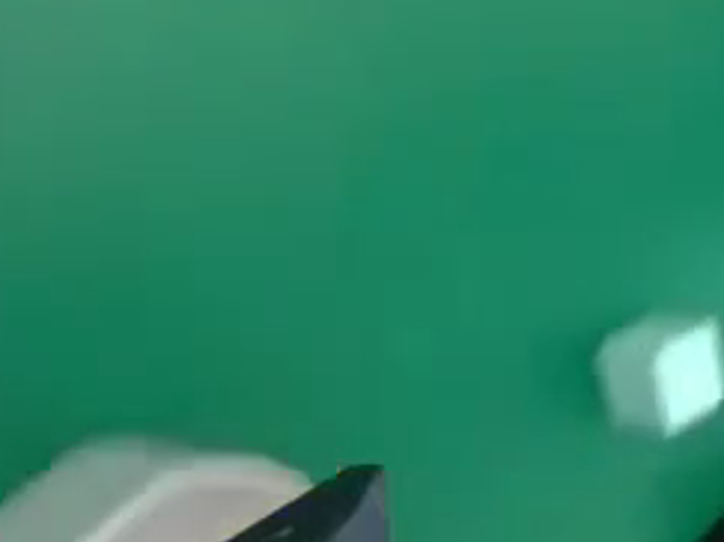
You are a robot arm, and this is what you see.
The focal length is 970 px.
Q: Estimate how far from the lens the surface at (162,52) is. A rough figure will do.
A: About 27 centimetres.
Q: need distance the surface at (674,492) to the surface at (579,144)
A rough figure will do.
A: About 14 centimetres.
Q: Distance of the surface at (260,442) from camera < 69 centimetres?
A: Yes.
Q: Say how far the surface at (639,421) is from the surface at (260,442). A rough figure will do.
A: About 14 centimetres.
Q: What's the range from the camera to the surface at (639,421)? A rough figure will do.
A: About 33 centimetres.
Q: In this image, is the surface at (674,492) over 50 centimetres away from the camera?
A: No.
